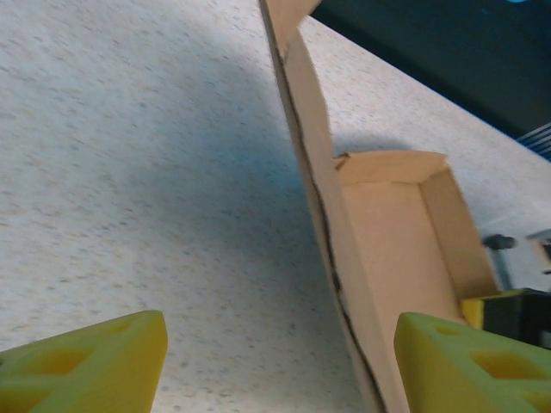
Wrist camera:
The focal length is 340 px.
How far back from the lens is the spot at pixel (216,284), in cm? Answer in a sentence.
The distance between the lens and the spot at pixel (216,284) is 27.1 cm.
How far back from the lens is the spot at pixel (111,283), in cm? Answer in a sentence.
The distance between the lens and the spot at pixel (111,283) is 23.6 cm.
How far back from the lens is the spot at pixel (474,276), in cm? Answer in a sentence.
The distance between the lens and the spot at pixel (474,276) is 38.6 cm.
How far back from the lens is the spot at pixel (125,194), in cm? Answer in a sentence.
The distance between the lens and the spot at pixel (125,194) is 26.1 cm.
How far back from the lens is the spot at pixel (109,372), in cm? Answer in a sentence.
The distance between the lens and the spot at pixel (109,372) is 6.5 cm.
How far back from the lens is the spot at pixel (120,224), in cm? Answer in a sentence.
The distance between the lens and the spot at pixel (120,224) is 25.2 cm.
